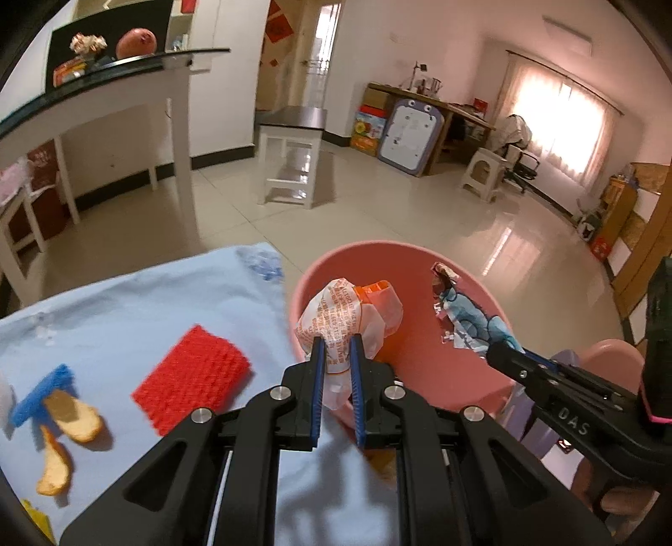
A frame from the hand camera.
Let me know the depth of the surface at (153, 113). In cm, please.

106.5 cm

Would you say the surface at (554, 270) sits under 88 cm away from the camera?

no

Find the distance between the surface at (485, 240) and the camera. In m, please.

1.554 m

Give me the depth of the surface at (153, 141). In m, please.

1.192 m

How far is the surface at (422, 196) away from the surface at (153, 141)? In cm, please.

196.7 cm

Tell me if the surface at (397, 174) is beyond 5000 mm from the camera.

no

